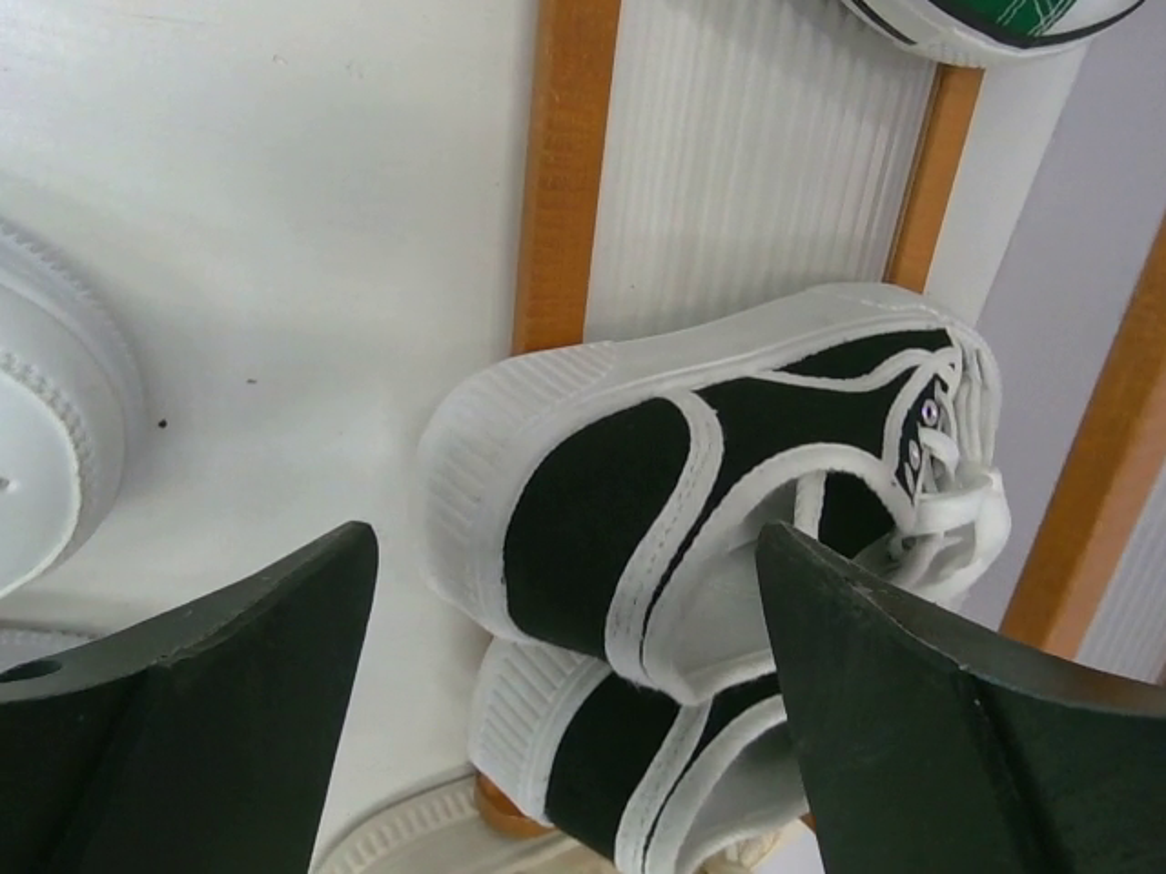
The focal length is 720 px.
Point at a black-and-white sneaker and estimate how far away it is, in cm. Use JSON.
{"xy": [605, 481], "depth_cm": 16.3}
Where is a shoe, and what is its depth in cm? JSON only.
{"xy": [658, 783], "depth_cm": 18.5}
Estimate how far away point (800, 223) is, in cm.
26.3
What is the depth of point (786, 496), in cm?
17.5
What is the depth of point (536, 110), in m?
0.185
